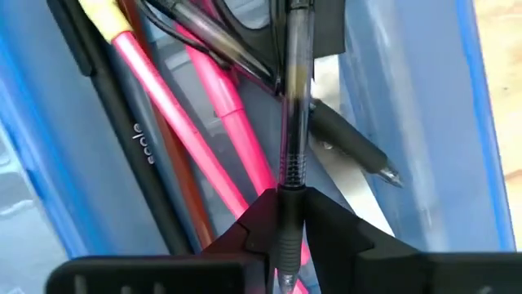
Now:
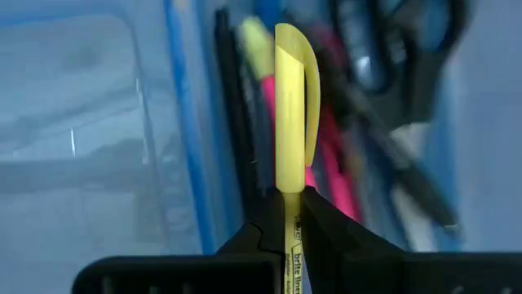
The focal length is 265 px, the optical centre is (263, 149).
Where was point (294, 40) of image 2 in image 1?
out of view
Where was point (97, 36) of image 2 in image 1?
out of view
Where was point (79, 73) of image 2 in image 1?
out of view
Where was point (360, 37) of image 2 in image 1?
out of view
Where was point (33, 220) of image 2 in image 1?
out of view
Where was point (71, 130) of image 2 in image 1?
out of view
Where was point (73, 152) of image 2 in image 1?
out of view
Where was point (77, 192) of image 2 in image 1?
out of view
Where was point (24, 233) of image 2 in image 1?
out of view
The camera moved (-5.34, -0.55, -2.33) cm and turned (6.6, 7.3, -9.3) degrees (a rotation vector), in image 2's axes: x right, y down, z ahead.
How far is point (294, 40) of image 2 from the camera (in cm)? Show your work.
In image 1: out of view, so can't triangulate
Estimated depth ≈ 9.8 cm
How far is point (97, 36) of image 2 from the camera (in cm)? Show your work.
In image 1: out of view, so can't triangulate
Estimated depth ≈ 11.9 cm
